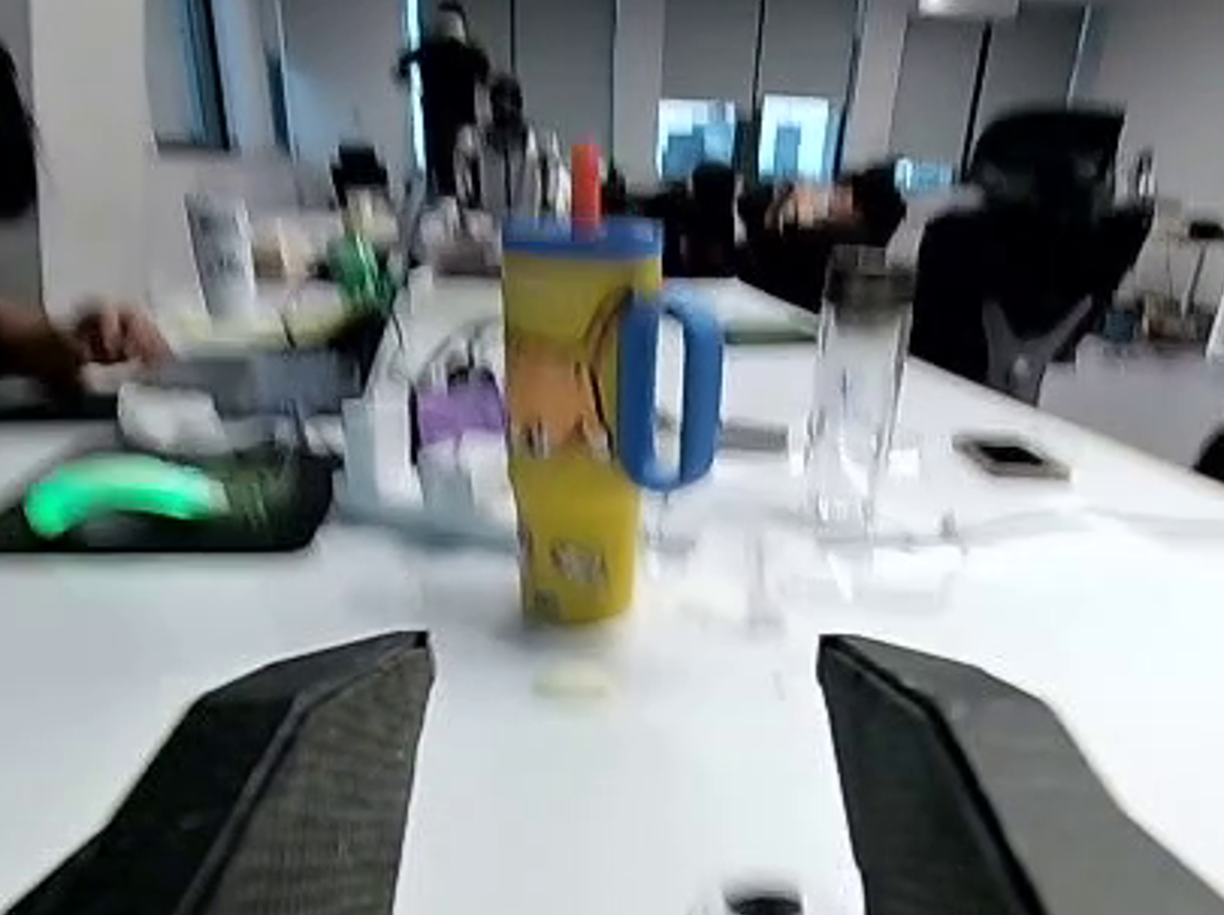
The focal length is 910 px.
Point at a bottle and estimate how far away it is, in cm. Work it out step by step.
Position in the image: (868, 291)
Edge pixels: (814, 384), (897, 396)
Size in pixels = sqrt((897 - 814)**2 + (396 - 384)**2) = 84 px
True size ~ 6.0 cm
Depth = focal length * true size / size in pixels = 910 * 6.0 / 84 = 65.0 cm
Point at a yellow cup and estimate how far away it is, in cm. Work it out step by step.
Position in the image: (584, 303)
Edge pixels: (609, 221), (620, 611)
Size in pixels = sqrt((620 - 609)**2 + (611 - 221)**2) = 390 px
True size ~ 20.8 cm
Depth = focal length * true size / size in pixels = 910 * 20.8 / 390 = 48.5 cm
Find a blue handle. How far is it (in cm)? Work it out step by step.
Position in the image: (645, 312)
Edge pixels: (667, 491), (673, 295)
Size in pixels = sqrt((673 - 667)**2 + (491 - 295)**2) = 196 px
True size ~ 9.7 cm
Depth = focal length * true size / size in pixels = 910 * 9.7 / 196 = 45.0 cm
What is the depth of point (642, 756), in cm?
40.4
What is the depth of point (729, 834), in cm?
35.2
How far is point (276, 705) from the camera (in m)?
0.070
